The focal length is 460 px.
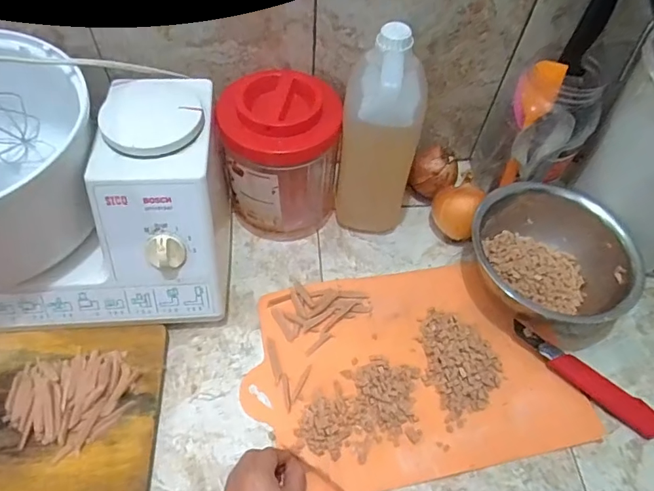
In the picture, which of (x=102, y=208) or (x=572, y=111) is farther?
(x=572, y=111)

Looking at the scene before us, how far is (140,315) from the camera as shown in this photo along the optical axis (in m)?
0.518

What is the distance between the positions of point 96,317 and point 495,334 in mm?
460

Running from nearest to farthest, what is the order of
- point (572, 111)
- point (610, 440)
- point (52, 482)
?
point (52, 482) → point (610, 440) → point (572, 111)

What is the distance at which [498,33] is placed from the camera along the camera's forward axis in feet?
1.824

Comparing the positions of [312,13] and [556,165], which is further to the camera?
[556,165]

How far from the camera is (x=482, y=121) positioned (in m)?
0.666

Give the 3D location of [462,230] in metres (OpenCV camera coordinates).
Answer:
(0.177, -0.019, 0.604)

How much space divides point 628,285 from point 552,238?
0.126 m

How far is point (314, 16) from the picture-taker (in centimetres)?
52.3

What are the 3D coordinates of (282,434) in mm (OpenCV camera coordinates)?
(-46, 197, 487)

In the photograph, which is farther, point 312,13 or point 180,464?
point 312,13

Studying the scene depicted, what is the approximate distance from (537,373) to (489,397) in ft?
0.218

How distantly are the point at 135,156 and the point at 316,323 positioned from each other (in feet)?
0.876

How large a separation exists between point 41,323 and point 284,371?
0.272 m

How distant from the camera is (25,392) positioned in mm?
469

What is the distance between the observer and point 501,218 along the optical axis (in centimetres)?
62.1

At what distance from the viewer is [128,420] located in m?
0.472

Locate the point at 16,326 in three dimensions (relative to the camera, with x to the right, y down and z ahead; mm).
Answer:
(-340, 89, 509)

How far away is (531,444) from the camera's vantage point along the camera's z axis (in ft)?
1.654

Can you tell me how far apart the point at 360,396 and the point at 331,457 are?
69 millimetres

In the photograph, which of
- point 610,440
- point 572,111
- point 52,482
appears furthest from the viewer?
point 572,111

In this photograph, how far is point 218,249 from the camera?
586 mm
